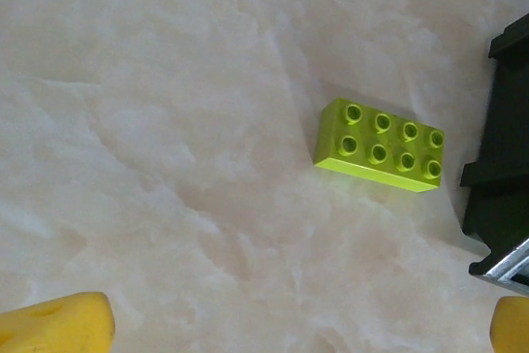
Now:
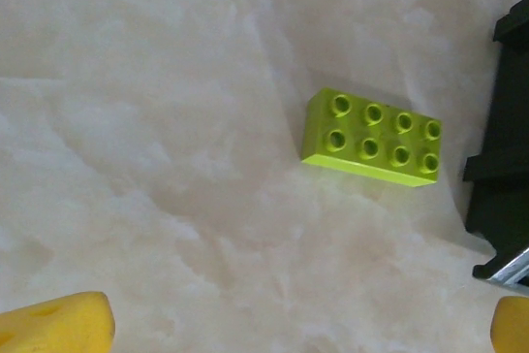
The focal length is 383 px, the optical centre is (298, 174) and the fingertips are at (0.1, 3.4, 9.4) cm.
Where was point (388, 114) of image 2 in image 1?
[395, 124]
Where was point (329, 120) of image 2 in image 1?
[342, 127]
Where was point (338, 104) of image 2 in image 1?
[350, 112]
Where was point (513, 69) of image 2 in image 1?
[506, 84]
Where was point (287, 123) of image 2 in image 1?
[301, 129]
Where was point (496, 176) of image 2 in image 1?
[492, 181]
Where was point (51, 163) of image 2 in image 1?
[88, 159]
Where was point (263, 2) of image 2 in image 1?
[282, 19]
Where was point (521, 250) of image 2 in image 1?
[514, 247]
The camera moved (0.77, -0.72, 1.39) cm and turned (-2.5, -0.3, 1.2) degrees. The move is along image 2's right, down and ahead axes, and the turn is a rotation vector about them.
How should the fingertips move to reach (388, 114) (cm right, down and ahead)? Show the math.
Same point in image 1: (395, 124)
Lens distortion: small
Corrected for the turn = (395, 124) rotated by (2.5, 0.3, -1.2) degrees = (397, 105)
Shift in x = 397 − 388 = 9 px, too small to triangulate
Depth by eye ≈ 17.7 cm
Right of the camera = (x − centre x) × depth ÷ focal length = (388 − 298) × 17.7 ÷ 383 = 4.2 cm
Down from the camera = (y − centre y) × depth ÷ focal length = (114 − 174) × 17.7 ÷ 383 = -2.8 cm
Offset = (right, down, depth) − fingertips = (4.2, -2.8, 17.7) − (0.1, 3.4, 9.4) = (4.1, -6.2, 8.3) cm
Would closing now pinch that exact spot? no
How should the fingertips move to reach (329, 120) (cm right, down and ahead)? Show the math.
Same point in image 1: (342, 127)
Lens distortion: small
Corrected for the turn = (342, 127) rotated by (2.5, 0.3, -1.2) degrees = (343, 109)
Shift in x = 343 − 329 = 14 px
Pixels from centre = 343 − 298 = 45 px
Depth = (focal length × move right − pixels from centre × move ahead) ÷ shift = (383 × 0.77 − 45 × 1.39) ÷ 14 = (294.91 − 62.55) ÷ 14 = 232.36 ÷ 14 = 16.6 cm
Right of the camera = (x − centre x) × depth ÷ focal length = (329 − 298) × 16.6 ÷ 383 = 1.3 cm
Down from the camera = (y − centre y) × depth ÷ focal length = (120 − 174) × 16.6 ÷ 383 = -2.3 cm
Offset = (right, down, depth) − fingertips = (1.3, -2.3, 16.6) − (0.1, 3.4, 9.4) = (1.2, -5.7, 7.2) cm
Would closing now pinch that exact spot? no
